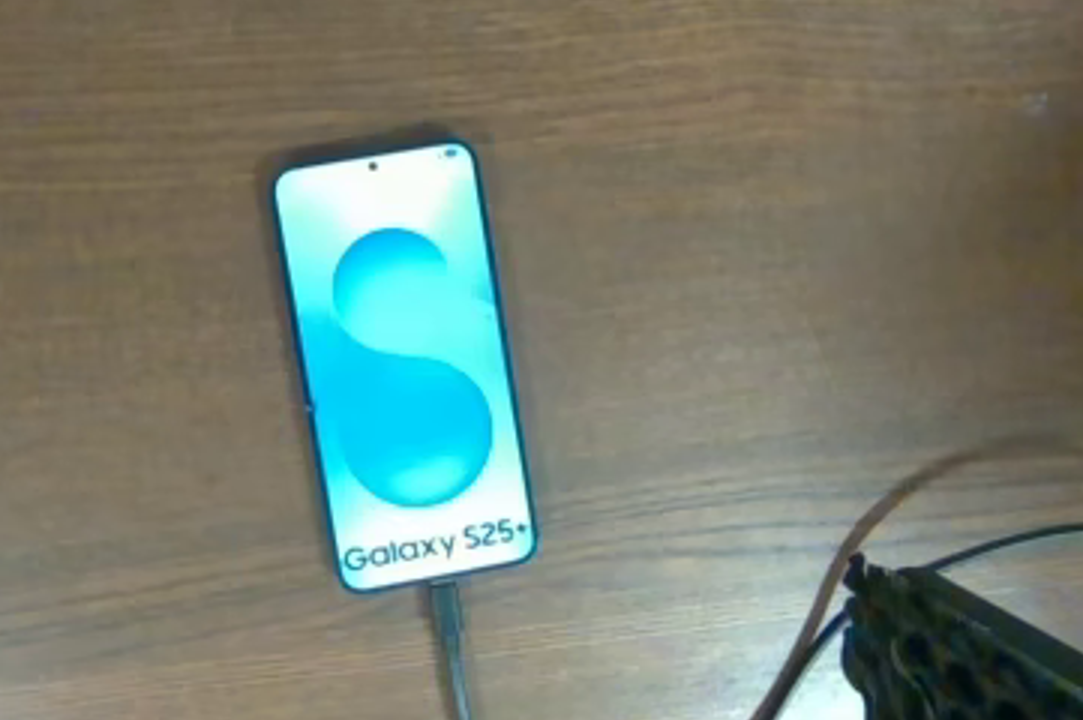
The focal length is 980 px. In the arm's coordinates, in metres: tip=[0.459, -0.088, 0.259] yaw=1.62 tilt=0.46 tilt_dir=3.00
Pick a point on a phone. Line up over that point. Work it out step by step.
Phone: pixel (379, 214)
Where the gripper would land: (351, 358)
Offset right in the picture ~ 0.009 m
Offset up in the picture ~ 0.052 m
Picture right, in the arm's axes = (cos(yaw), sin(yaw)) = (cos(1.62), sin(1.62)) = (-0.049, 0.999)
Picture up, in the arm's axes = (-sin(yaw), cos(yaw)) = (-0.999, -0.049)
Move = offset right * picture right + offset up * picture up = 0.009 * (-0.049, 0.999) + 0.052 * (-0.999, -0.049) = (-0.052, 0.006) m
Goal = tip + move = (0.459, -0.088) + (-0.052, 0.006) = (0.407, -0.082) m
Length of the move = sqrt((-0.052)**2 + 0.006**2) = 0.052 m
Lined up before moving (within 0.02 m)? 0.052 >= 0.02, so no
